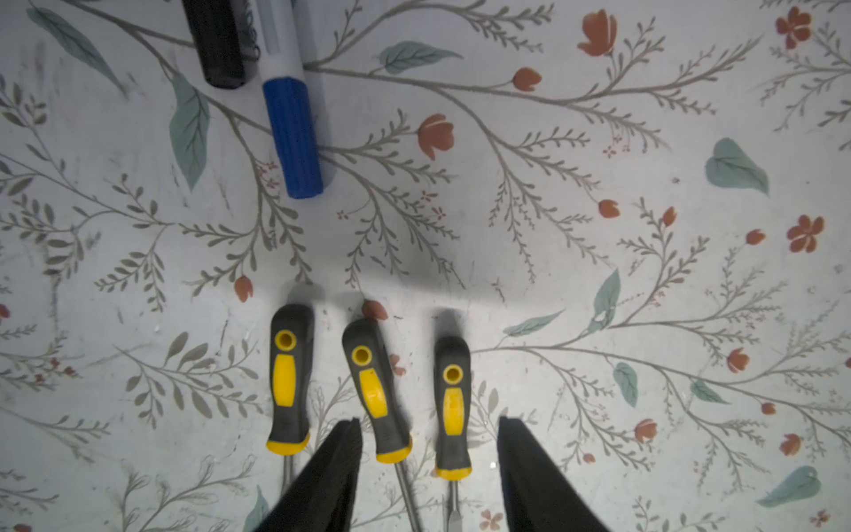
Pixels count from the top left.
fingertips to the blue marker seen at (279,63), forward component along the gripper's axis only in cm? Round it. 6
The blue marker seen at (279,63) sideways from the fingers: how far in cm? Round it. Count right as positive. -5
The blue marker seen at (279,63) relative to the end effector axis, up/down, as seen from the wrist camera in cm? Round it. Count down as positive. -10
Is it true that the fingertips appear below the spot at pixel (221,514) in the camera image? no
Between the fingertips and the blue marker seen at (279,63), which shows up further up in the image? the blue marker seen at (279,63)
